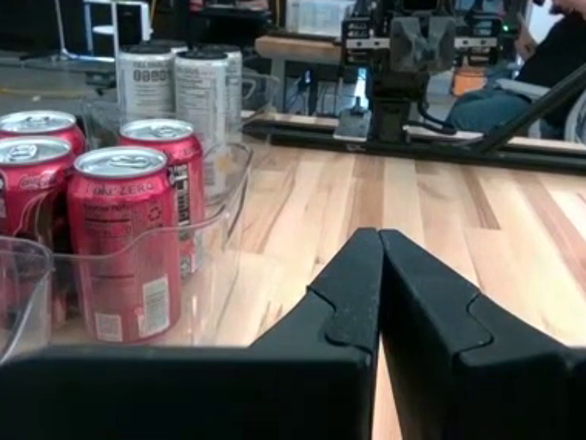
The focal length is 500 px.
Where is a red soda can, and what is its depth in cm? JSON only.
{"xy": [121, 192], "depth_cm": 29.6}
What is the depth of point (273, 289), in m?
0.36
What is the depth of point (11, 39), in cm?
354.7
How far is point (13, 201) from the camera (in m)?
0.30
